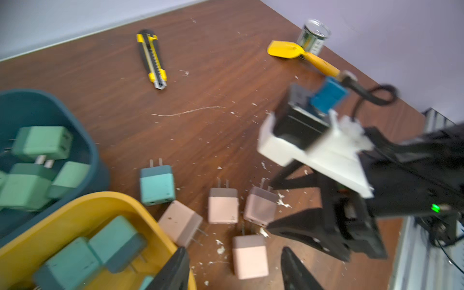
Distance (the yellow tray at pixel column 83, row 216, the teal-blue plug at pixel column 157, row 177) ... 8 cm.
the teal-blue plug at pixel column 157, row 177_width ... 4 cm.
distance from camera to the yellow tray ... 17 cm.
